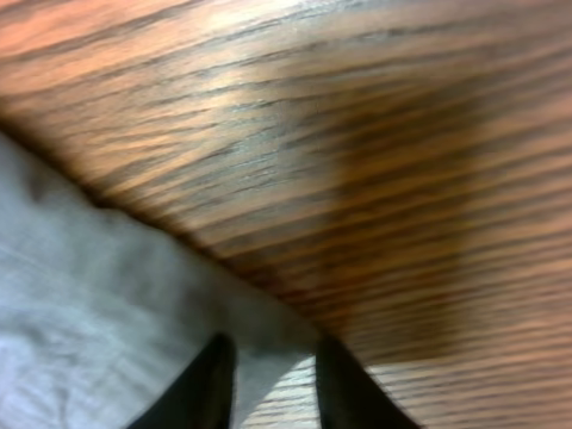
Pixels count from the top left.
[request] How far is the point at <571, 260> from me, looking through this camera?
[reply] 0.084 m
[request] Along the viewing direction, how far away is the point at <144, 66>?
[reply] 0.080 m
[request] What's the depth to the point at <319, 225>?
[reply] 0.087 m
[request] what is distance between the point at <571, 260> and the point at <319, 225>
[reply] 0.054 m
[request] please estimate depth for the point at <541, 199>
[reply] 0.081 m
[request] distance the point at <267, 343> and the point at <278, 55>
[reply] 0.065 m
[request] What's the z-distance of the point at <267, 343> from the camera?
[reply] 0.093 m
